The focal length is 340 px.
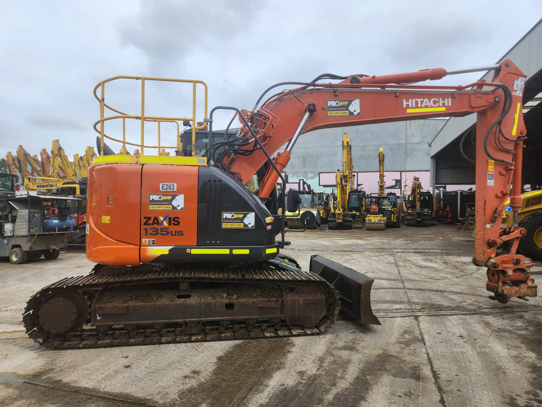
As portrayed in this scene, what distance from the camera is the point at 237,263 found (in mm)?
4629

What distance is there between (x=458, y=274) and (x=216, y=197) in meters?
7.17

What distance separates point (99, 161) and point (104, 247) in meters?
1.10

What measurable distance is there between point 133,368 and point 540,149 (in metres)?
32.6

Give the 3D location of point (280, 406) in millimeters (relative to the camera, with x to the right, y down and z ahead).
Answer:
(85, 1757, 2916)

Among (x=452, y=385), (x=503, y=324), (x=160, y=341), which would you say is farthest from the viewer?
(x=503, y=324)

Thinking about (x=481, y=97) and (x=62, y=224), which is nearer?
(x=481, y=97)

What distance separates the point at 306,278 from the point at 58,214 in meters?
10.5

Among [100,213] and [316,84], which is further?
[316,84]

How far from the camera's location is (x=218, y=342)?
13.8ft

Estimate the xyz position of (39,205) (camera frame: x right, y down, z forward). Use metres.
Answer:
(-7.22, 0.06, 10.50)

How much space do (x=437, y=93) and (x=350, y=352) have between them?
4119 mm

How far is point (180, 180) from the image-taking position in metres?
4.16

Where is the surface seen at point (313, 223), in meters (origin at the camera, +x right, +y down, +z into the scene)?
(2.90, 1.37, 23.05)

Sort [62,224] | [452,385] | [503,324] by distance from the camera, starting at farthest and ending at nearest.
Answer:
[62,224]
[503,324]
[452,385]

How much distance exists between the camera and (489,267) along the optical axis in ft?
17.0

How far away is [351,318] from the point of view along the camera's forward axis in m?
5.11

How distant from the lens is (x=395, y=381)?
3344mm

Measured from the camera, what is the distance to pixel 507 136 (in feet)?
17.4

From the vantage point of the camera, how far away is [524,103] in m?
16.2

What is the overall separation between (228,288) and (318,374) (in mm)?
1577

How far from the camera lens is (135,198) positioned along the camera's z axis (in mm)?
4109

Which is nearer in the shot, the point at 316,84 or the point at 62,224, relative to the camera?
the point at 316,84
